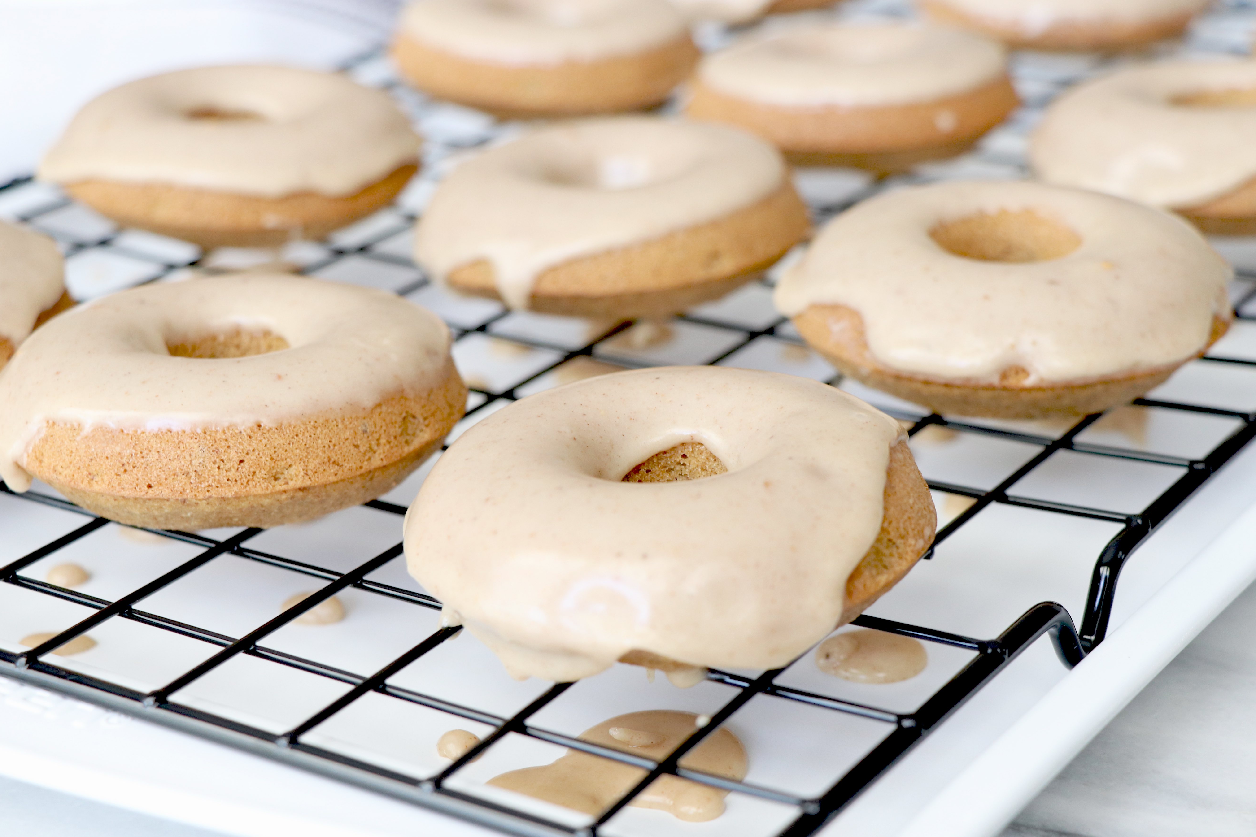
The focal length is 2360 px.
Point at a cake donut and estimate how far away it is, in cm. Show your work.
Location: (669, 520)
Edges: (405, 546), (928, 495)
Apparent size = √((928 − 405)² + (546 − 495)²) = 525 px
Actual size ≈ 7.8 cm
Distance from the camera = focal length × actual size / apparent size = 2360 × 7.8 / 525 = 35.1 cm
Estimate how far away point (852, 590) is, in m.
0.350
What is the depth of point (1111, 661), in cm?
36.5
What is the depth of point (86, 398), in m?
0.390
